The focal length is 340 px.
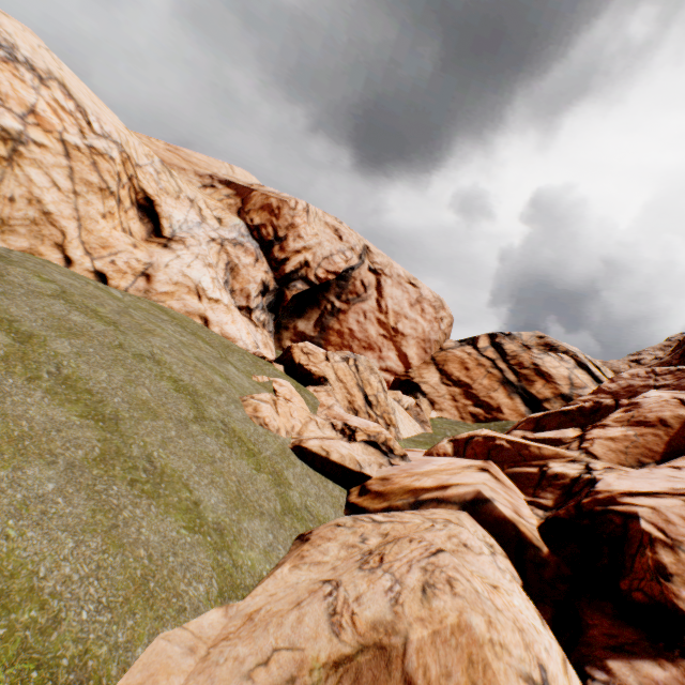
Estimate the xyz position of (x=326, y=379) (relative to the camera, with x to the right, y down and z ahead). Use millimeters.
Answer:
(-944, 2246, 20828)

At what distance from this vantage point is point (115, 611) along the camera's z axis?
15.9ft

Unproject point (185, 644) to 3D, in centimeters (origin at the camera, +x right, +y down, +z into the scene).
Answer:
(-226, 435, 493)

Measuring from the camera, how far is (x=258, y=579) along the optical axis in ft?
22.2

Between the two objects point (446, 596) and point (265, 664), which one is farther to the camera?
point (446, 596)

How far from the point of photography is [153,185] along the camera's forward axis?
23094 millimetres

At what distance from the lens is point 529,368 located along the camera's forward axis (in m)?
34.8

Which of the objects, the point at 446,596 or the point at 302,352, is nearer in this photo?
the point at 446,596

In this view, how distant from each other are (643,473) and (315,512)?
9320 millimetres

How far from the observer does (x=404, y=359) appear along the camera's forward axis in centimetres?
3688

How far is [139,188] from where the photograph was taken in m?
21.9

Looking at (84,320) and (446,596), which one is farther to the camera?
(84,320)

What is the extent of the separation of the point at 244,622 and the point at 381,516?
447 cm

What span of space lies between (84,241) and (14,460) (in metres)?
16.5

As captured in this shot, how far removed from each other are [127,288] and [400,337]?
25.6 metres

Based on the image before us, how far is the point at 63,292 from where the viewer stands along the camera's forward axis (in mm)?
12164

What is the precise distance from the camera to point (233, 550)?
6.94 meters

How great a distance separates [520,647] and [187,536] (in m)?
5.70

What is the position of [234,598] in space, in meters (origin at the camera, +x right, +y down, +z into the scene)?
(-1.94, 4.61, 6.16)

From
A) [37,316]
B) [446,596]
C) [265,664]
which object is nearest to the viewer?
[265,664]

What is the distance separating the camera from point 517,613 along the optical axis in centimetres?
525

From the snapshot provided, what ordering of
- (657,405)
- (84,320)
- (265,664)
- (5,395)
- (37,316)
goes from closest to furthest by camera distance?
(265,664), (5,395), (37,316), (84,320), (657,405)

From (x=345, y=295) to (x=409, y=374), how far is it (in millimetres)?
10623
